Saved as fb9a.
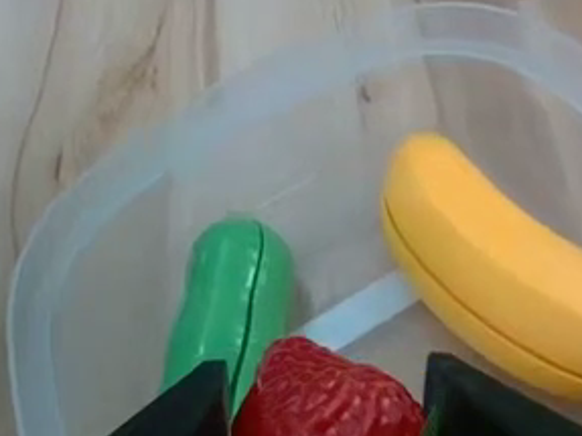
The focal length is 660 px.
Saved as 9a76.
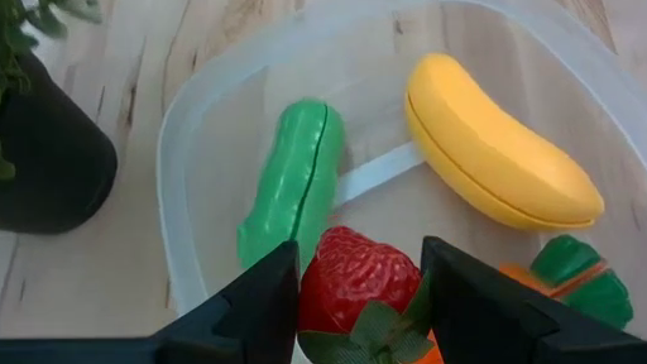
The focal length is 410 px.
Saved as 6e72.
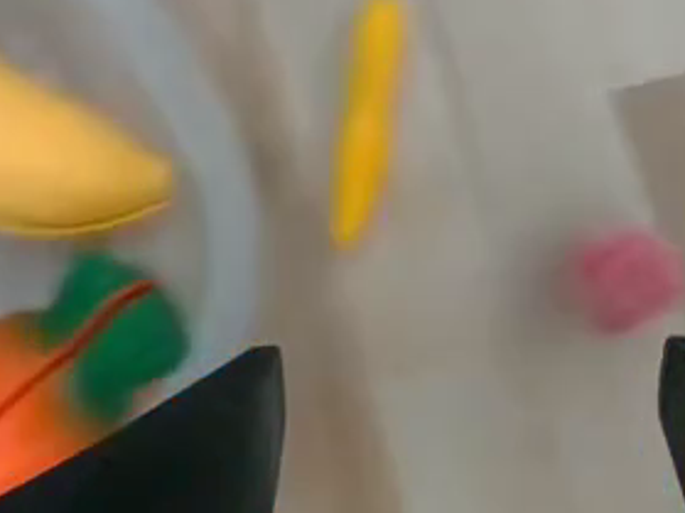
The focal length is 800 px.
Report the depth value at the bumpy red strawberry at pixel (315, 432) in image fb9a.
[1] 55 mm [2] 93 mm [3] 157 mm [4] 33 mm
[2] 93 mm
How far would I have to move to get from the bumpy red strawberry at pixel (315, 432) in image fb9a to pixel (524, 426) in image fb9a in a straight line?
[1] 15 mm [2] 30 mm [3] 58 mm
[2] 30 mm
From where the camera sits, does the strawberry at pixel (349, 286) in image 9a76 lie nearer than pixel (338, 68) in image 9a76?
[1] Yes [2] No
[1] Yes
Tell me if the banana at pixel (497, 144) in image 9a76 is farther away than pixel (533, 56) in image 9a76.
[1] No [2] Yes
[1] No
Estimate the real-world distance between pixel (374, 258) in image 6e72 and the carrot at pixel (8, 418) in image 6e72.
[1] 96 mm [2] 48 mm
[1] 96 mm
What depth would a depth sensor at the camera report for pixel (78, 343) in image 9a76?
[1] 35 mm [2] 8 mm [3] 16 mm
[1] 35 mm
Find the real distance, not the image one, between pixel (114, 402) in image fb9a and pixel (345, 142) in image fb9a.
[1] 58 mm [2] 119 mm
[2] 119 mm
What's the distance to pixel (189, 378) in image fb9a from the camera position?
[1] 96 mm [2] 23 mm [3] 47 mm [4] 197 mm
[1] 96 mm
